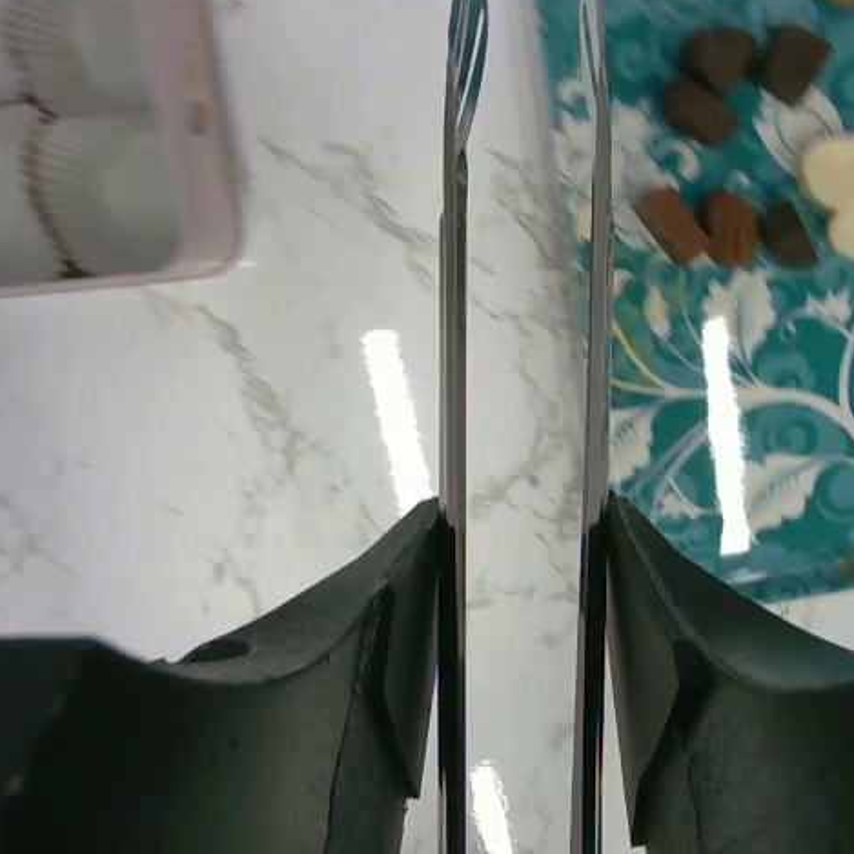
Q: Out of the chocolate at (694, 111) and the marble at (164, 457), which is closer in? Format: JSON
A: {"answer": "chocolate"}
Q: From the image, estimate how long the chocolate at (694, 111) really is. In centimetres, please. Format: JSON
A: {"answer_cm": 3}
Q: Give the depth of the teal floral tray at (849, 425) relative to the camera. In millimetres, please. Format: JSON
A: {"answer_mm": 355}
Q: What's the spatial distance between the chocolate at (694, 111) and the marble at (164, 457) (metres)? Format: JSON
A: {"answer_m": 0.29}
